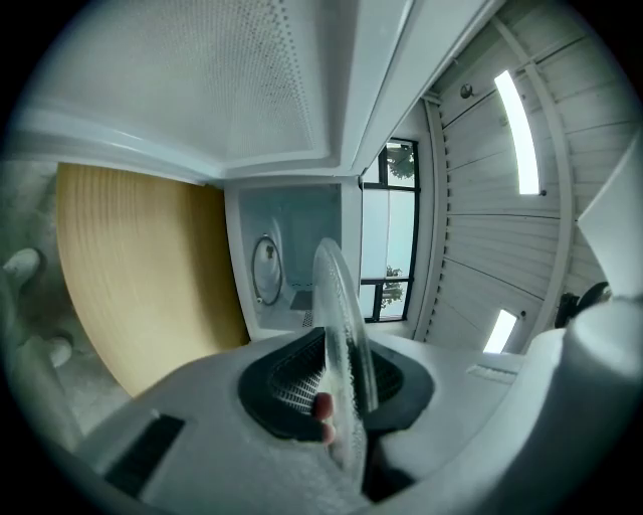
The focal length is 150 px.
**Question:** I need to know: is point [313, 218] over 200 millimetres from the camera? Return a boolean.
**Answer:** true

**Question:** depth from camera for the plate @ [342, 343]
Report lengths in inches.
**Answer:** ~3.6 inches

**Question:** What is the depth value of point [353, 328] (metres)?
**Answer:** ~0.088 metres

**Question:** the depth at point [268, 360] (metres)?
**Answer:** ~0.064 metres

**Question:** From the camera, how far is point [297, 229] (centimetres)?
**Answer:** ~47.6 centimetres

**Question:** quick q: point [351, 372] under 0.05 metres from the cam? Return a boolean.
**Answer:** false

